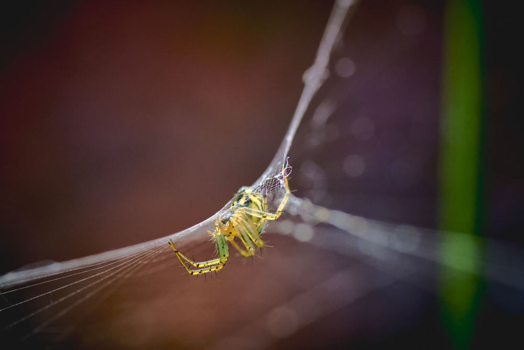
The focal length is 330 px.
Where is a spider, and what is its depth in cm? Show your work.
Position in the image: (237, 226)
Endpoints: (189, 273), (287, 182)
Span in the image = sqrt((287 - 189)^2 + (273 - 182)^2) = 134 px
Physical span: about 1.1 cm
Depth = focal length * physical span / span in the image = 330 * 1.1 / 134 = 2.7 cm
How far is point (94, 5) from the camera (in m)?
0.037
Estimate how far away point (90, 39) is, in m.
0.038
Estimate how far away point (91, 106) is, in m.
0.039
